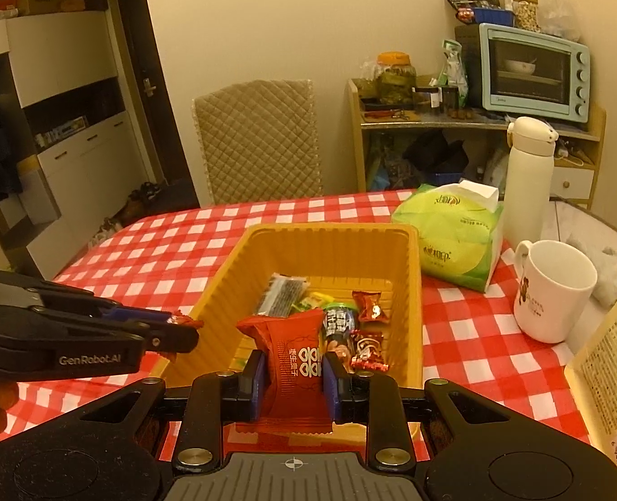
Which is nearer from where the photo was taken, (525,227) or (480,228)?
(480,228)

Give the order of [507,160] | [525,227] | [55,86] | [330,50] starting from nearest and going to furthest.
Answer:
[525,227] → [507,160] → [330,50] → [55,86]

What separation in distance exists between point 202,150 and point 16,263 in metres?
1.743

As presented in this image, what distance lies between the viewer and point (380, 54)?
3.368 feet

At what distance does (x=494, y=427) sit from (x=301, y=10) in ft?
4.511

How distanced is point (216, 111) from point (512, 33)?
104.3cm

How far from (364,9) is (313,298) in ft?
3.886

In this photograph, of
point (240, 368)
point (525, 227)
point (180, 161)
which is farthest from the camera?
point (180, 161)

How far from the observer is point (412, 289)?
29.8cm

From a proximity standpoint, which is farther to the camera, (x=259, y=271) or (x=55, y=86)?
(x=55, y=86)

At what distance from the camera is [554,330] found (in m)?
0.269

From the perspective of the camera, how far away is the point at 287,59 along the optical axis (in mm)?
1161

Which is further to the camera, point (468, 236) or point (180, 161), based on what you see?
point (180, 161)

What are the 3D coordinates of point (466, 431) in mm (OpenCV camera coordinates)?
(35, 38, 60)

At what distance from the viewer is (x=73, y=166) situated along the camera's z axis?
202.9 centimetres

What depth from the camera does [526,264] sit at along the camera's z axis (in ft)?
0.947

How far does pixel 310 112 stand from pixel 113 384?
1.027m

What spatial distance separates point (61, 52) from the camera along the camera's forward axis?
1721 millimetres

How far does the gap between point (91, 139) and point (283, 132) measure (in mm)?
2034

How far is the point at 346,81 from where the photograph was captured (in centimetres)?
119.4

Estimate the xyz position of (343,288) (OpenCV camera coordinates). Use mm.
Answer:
(43, 46, 412)

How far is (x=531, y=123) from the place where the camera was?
1.128 ft

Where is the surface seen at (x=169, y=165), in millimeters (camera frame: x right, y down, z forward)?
(-1395, -878, 3135)
